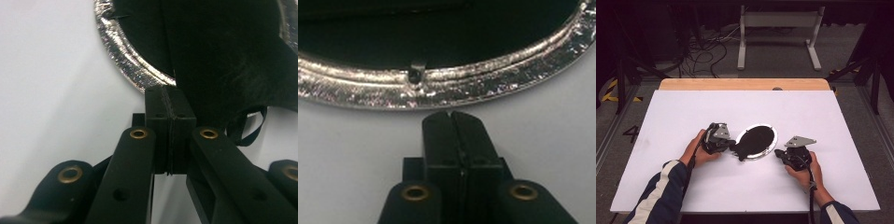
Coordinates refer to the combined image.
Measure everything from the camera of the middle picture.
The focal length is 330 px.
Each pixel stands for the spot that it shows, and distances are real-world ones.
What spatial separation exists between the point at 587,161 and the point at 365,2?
0.340ft

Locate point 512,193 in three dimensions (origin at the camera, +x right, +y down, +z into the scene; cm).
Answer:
(1.3, 1.7, 6.9)

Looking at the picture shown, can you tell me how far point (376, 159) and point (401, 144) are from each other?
12 mm

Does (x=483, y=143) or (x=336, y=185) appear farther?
(x=336, y=185)

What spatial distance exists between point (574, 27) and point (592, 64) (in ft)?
0.058

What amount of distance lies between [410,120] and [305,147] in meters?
0.044

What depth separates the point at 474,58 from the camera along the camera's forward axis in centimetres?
11.7

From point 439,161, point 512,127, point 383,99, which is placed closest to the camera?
point 439,161

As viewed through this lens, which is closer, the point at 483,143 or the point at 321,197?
the point at 483,143

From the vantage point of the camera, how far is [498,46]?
12.4 cm

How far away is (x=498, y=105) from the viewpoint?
12.8 centimetres

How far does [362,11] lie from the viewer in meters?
0.128

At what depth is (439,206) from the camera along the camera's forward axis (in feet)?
0.209

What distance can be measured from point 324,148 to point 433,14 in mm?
68

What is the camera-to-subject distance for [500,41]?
0.411 feet

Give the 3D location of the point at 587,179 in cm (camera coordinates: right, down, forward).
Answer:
(4.8, 2.3, 11.7)

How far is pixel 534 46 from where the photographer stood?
0.129 m

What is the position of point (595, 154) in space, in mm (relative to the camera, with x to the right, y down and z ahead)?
(53, 16, 122)

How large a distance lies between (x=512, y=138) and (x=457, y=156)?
5.2 cm

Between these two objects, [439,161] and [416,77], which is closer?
[439,161]

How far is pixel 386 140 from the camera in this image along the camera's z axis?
0.117 m

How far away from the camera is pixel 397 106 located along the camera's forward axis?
4.13 inches

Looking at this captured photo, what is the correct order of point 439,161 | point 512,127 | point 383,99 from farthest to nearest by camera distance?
point 512,127 → point 383,99 → point 439,161
